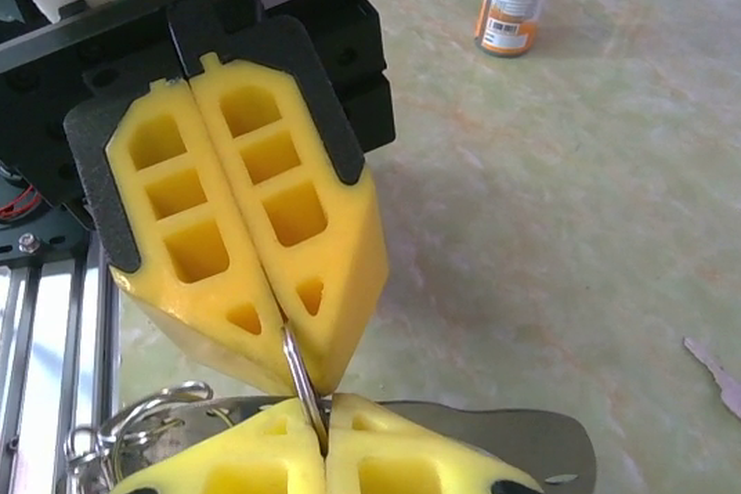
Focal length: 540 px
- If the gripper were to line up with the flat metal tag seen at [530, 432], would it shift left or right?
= right
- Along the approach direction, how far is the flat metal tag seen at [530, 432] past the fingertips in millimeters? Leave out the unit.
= 138
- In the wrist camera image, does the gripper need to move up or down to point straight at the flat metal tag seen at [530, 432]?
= down
